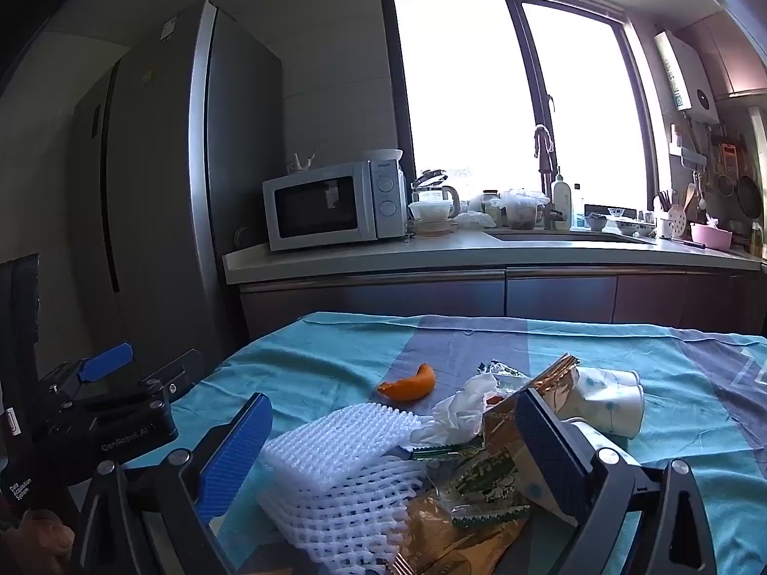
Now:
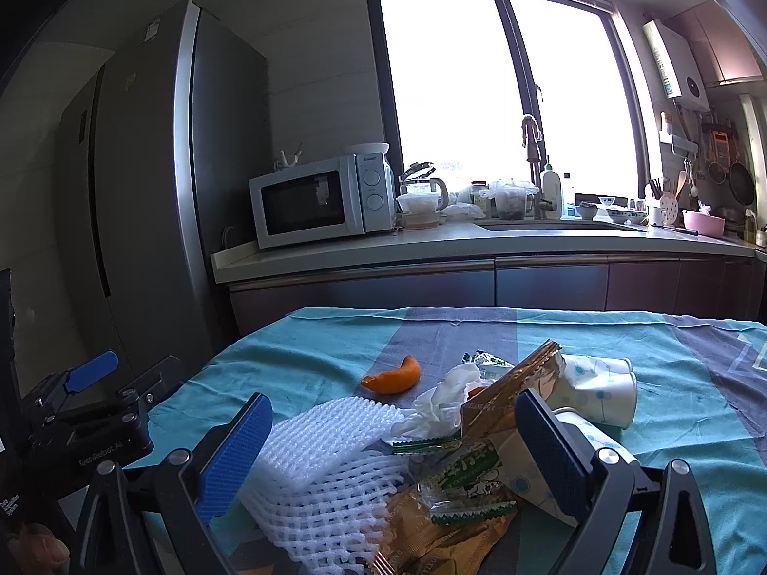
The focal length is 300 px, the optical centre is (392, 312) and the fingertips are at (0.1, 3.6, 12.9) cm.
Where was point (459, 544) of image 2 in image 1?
[475, 546]
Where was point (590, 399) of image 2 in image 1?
[600, 410]
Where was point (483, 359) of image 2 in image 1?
[498, 369]
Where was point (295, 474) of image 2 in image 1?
[319, 478]
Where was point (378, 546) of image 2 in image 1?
[398, 548]
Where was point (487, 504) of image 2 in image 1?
[503, 508]
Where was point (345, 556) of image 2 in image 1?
[367, 557]
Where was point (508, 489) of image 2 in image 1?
[522, 495]
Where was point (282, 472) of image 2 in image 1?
[306, 476]
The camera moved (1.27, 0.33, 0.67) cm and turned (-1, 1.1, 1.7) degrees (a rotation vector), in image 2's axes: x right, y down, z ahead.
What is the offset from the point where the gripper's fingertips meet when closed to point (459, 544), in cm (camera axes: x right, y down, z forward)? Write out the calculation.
In image 1: (475, 546)
Lens distortion: too large to triangulate
Estimated depth ≈ 12.7 cm
Right of the camera ≈ 3.8 cm
Down from the camera ≈ 13.0 cm
From the fingertips = (right, down, depth) - fingertips = (3.8, 13.0, 12.7) - (0.1, 3.6, 12.9) = (3.7, 9.4, -0.2) cm
Between the fingers? no
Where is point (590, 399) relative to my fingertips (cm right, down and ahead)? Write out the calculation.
In image 1: (600, 410)
Lens distortion: too large to triangulate
Estimated depth ≈ 18.5 cm
Right of the camera ≈ 15.1 cm
Down from the camera ≈ 6.7 cm
From the fingertips = (right, down, depth) - fingertips = (15.1, 6.7, 18.5) - (0.1, 3.6, 12.9) = (15.0, 3.1, 5.6) cm
Between the fingers? no
